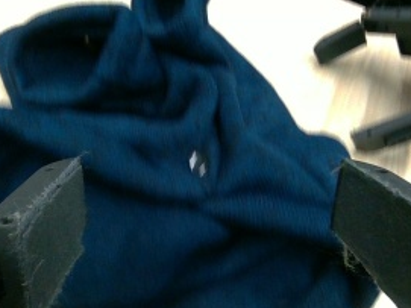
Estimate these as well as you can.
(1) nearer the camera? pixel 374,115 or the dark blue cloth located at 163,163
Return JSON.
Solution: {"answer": "dark blue cloth located at 163,163"}
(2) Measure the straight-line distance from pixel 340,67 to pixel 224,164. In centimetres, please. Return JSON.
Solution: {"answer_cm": 21.2}
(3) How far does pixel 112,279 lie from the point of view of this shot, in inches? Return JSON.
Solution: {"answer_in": 5.5}
